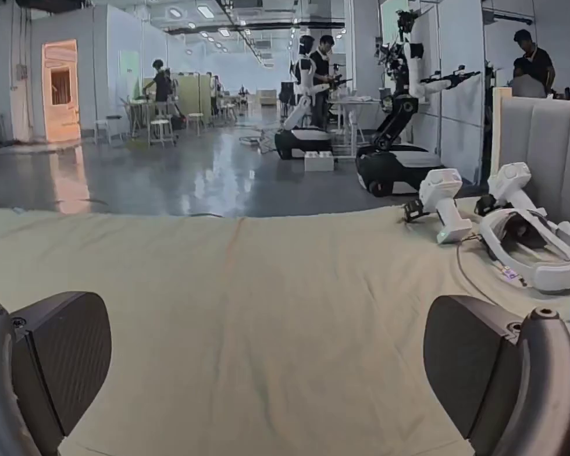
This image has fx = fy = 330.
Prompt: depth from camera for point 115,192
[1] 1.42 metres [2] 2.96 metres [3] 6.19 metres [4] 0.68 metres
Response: [2] 2.96 metres

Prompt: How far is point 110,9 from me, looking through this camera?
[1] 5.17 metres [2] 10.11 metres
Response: [1] 5.17 metres

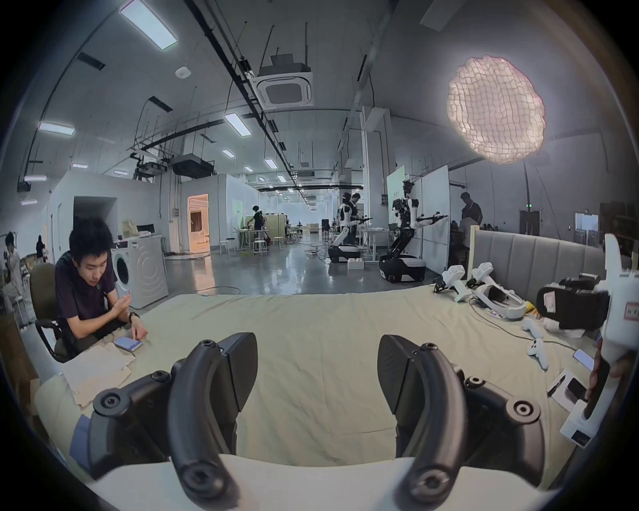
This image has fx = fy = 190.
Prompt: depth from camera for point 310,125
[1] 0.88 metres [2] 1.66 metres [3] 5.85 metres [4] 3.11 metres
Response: [3] 5.85 metres

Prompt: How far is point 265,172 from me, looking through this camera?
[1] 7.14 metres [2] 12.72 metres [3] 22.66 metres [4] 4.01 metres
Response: [1] 7.14 metres

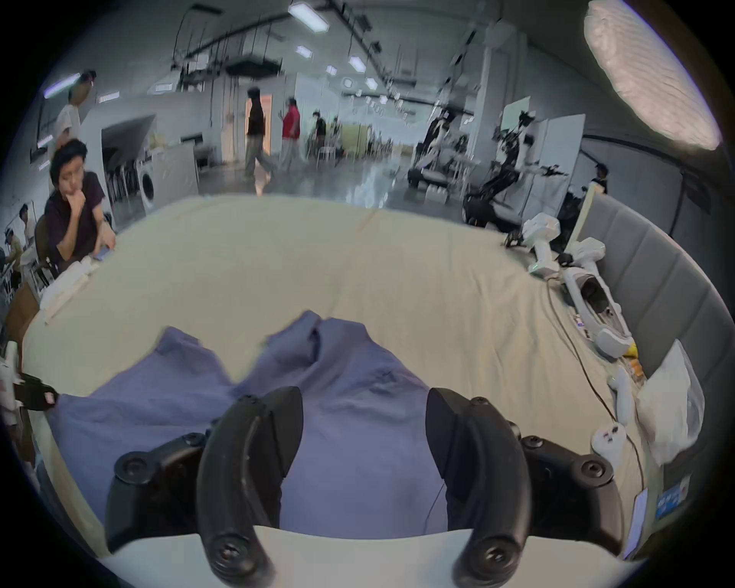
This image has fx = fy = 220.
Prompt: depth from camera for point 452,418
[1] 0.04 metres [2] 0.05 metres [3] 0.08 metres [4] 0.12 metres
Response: [3] 0.08 metres

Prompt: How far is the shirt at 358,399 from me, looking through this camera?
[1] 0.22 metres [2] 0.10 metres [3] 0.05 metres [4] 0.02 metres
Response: [1] 0.22 metres

